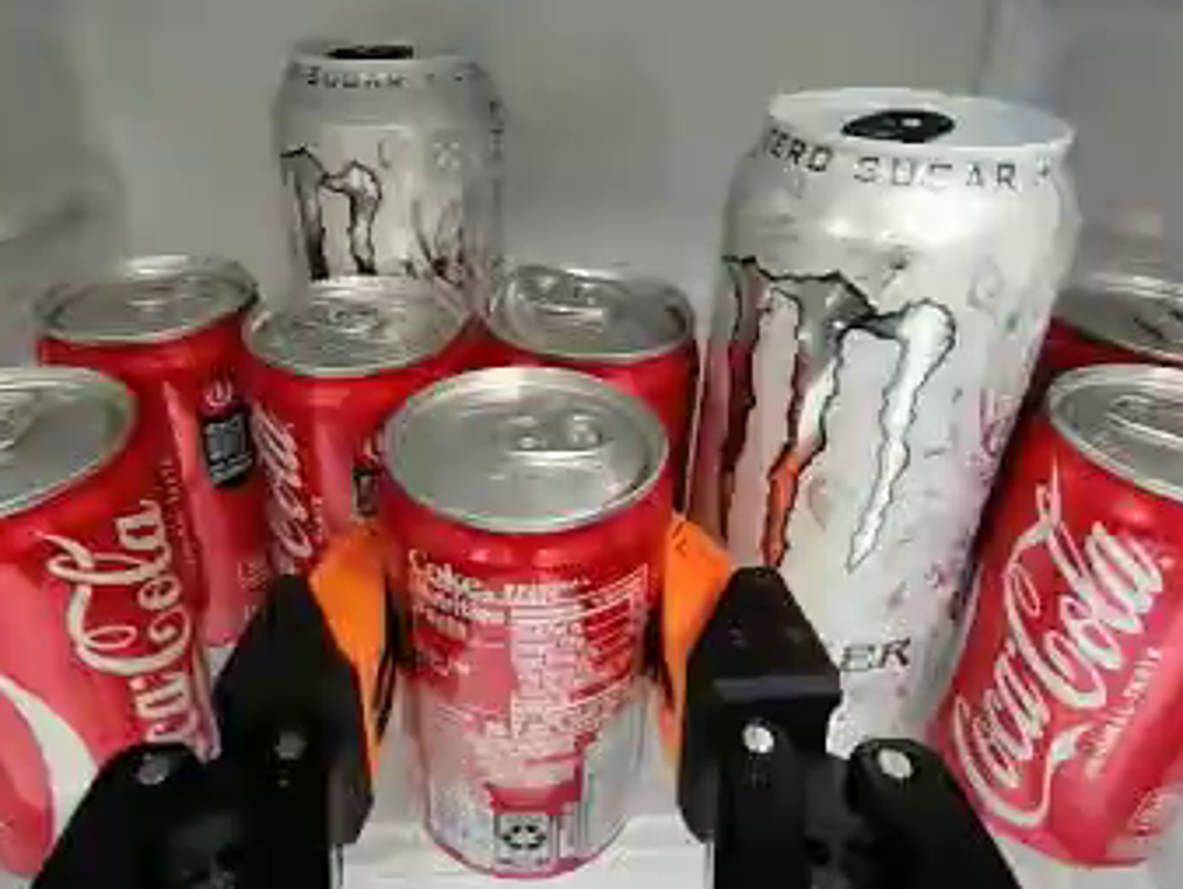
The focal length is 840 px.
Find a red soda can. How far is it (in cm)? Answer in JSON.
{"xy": [572, 456], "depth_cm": 14.1}
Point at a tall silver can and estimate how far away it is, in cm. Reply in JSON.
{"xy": [897, 225], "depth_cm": 14.7}
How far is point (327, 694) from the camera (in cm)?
13.0
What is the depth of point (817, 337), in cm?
15.7
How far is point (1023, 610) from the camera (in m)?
0.173
